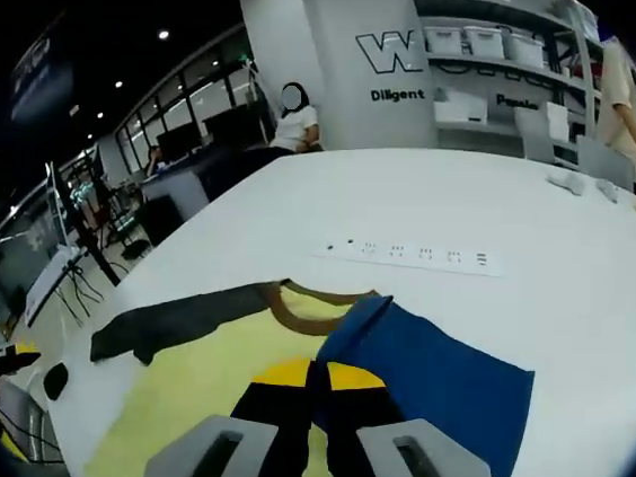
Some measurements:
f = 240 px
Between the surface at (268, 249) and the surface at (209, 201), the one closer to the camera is the surface at (268, 249).
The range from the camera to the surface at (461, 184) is 18.6 inches.
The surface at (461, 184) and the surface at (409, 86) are 79.4 inches apart.
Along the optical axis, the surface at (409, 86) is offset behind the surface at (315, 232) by 56.4 inches.
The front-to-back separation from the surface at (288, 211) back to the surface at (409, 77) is 50.3 inches.
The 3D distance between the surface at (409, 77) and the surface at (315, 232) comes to 89.0 inches.
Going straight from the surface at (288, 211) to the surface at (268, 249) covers 5.4 inches.
